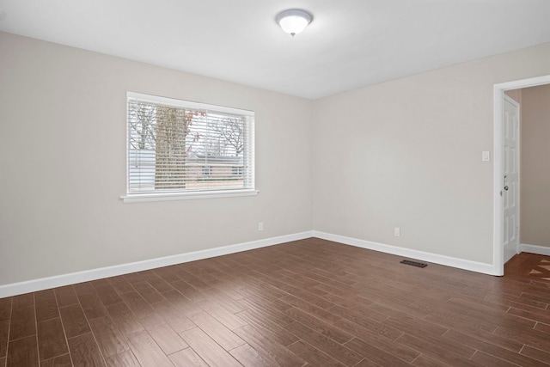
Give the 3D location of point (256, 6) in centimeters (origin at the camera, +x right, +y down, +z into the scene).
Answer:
(-15, -145, 246)

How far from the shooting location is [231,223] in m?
4.57

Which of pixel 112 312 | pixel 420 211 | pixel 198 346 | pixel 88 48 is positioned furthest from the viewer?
pixel 420 211

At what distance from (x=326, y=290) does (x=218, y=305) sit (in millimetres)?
1102

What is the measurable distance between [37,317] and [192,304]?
1248 millimetres

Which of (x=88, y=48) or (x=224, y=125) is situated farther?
(x=224, y=125)

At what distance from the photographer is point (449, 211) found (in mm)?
3896

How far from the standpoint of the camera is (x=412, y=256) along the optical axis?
425 cm

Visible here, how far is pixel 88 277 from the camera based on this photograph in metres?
3.34

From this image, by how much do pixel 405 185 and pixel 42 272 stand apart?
180 inches

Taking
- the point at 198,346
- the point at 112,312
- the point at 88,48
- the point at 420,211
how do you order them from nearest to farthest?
1. the point at 198,346
2. the point at 112,312
3. the point at 88,48
4. the point at 420,211

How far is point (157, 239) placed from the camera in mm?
3848

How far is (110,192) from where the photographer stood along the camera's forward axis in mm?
3496

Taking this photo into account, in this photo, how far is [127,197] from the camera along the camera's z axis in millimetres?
3590

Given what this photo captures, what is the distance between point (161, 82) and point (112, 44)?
75 centimetres

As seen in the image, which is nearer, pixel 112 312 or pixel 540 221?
pixel 112 312

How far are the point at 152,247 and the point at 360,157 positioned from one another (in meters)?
3.40

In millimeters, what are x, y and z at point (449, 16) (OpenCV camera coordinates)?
(1530, -1459, 2621)

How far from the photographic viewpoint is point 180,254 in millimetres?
4039

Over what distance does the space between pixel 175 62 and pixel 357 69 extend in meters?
2.34

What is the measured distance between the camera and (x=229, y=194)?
453 cm

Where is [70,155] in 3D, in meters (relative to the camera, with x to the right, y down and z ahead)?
(-2.21, -0.31, 3.24)

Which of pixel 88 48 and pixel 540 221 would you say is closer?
pixel 88 48
